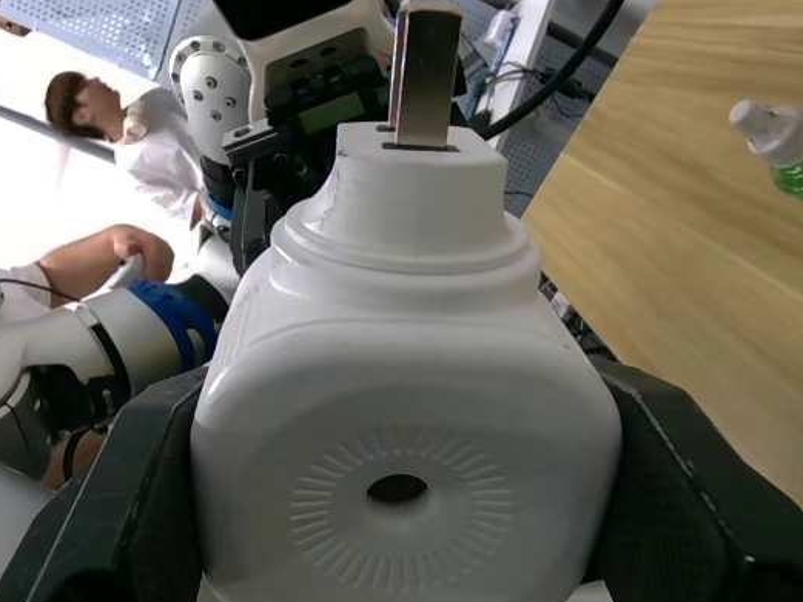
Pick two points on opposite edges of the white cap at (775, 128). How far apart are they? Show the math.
True size ~ 3.0 cm
Edge pixels: (771, 165), (779, 107)
Apparent size = sqrt((779 - 771)**2 + (165 - 107)**2) = 59 px
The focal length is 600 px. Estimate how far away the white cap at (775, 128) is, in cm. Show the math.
Distance from the camera = focal length * true size / apparent size = 600 * 3.0 / 59 = 30.5 cm
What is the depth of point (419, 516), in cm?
8.2
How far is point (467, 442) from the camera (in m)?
0.07
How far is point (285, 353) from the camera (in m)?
0.07
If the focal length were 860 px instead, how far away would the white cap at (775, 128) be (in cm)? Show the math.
Distance from the camera = focal length * true size / apparent size = 860 * 3.0 / 59 = 43.7 cm
